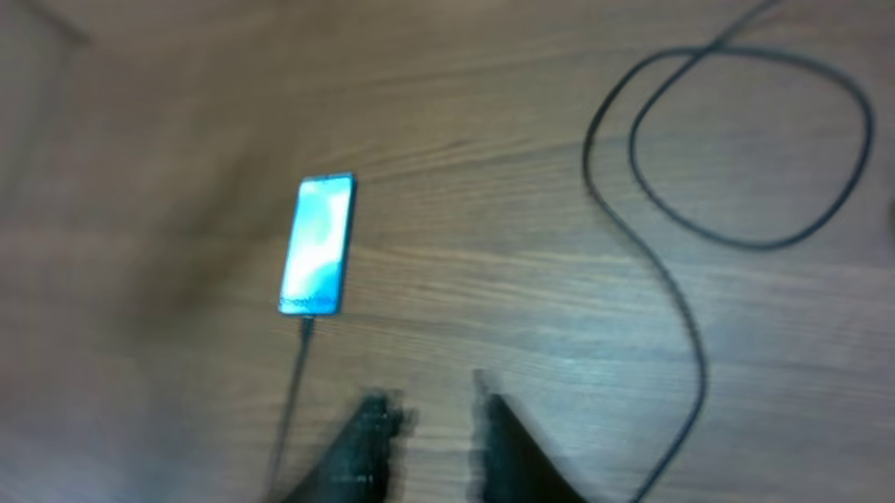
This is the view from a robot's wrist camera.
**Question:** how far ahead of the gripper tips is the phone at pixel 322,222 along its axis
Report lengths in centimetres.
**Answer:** 40.3 centimetres forward.

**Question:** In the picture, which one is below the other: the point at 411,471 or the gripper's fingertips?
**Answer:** In the picture, the point at 411,471 is below the gripper's fingertips.

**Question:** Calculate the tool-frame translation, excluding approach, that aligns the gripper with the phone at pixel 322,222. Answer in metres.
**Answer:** In the end effector's frame, pointing the fingers straight at the phone at pixel 322,222 calls for a shift of 0.139 metres left and 0.114 metres down.

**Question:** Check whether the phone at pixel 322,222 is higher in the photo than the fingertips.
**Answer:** Yes.

